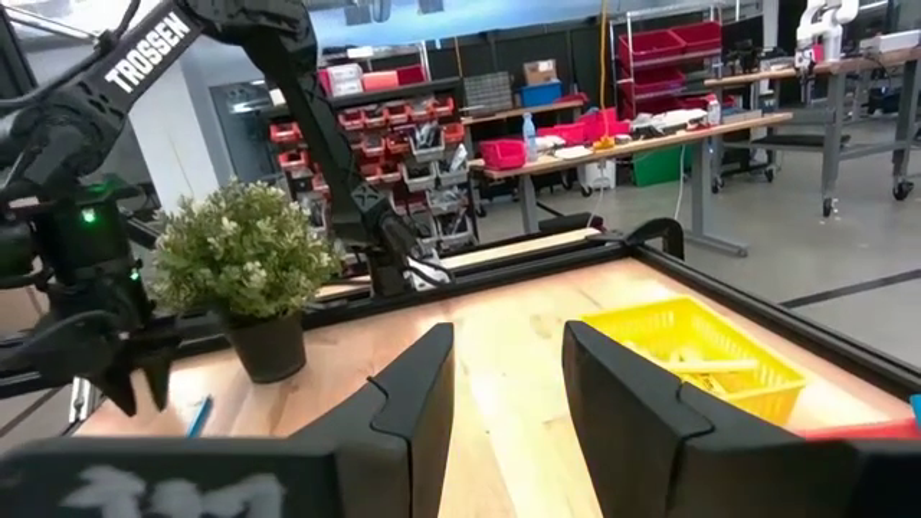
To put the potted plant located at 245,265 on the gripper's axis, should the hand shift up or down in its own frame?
down
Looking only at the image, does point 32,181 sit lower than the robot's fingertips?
no
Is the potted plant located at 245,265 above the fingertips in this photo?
yes
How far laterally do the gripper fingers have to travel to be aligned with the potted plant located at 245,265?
22.7 centimeters left
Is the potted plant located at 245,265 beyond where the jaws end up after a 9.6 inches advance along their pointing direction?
yes
